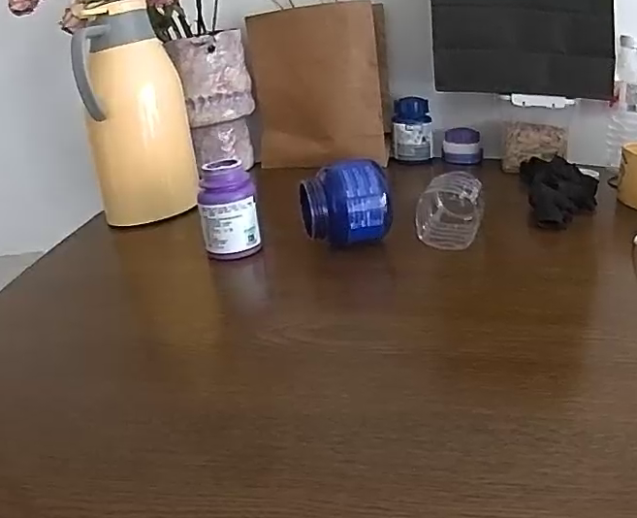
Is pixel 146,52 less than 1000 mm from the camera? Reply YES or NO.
YES
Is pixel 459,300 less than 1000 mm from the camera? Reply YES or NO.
YES
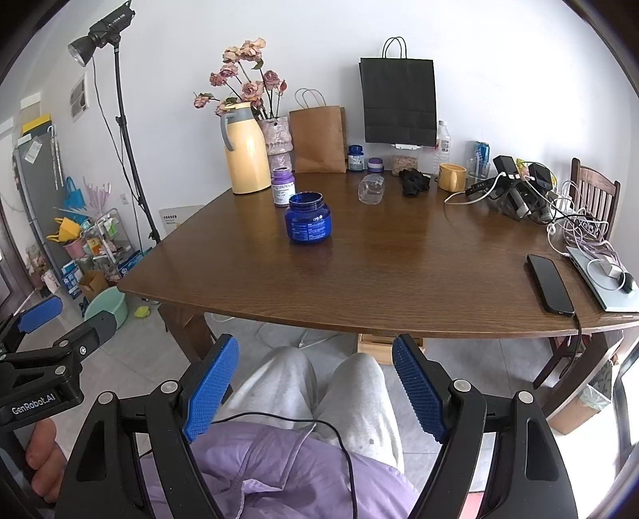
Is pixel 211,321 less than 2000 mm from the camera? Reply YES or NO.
YES
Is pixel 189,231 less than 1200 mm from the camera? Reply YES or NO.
YES
